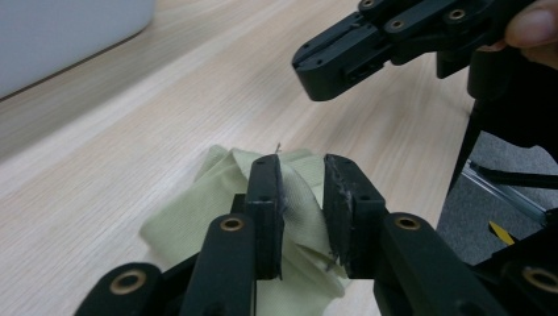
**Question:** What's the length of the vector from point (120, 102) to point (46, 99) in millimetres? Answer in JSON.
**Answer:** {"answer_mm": 36}

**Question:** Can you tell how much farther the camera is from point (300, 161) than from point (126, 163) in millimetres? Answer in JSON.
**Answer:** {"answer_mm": 23}

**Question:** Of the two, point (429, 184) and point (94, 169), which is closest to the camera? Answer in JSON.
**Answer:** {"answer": "point (94, 169)"}

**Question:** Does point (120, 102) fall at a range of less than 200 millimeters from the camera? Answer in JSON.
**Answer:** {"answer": true}

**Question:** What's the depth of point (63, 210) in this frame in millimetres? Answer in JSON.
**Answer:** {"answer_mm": 131}

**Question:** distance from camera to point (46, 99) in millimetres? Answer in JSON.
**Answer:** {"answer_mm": 155}

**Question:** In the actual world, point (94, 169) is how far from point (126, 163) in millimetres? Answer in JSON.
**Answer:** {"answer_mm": 15}

